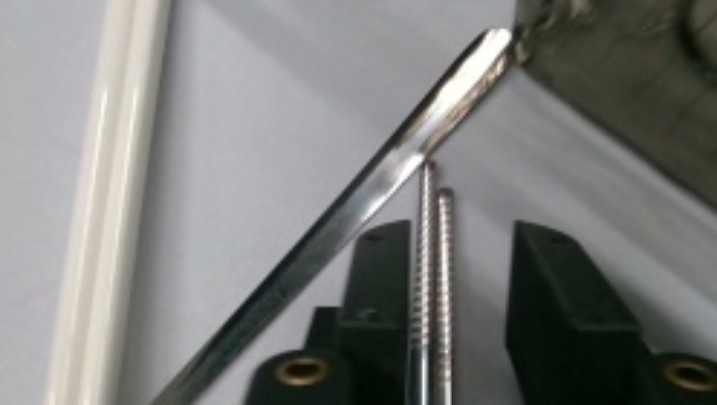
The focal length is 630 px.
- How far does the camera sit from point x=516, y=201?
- 0.127 metres
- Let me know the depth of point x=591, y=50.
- 0.116 metres
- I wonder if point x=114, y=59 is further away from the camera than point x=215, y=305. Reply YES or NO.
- YES
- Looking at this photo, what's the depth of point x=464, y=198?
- 0.129 metres
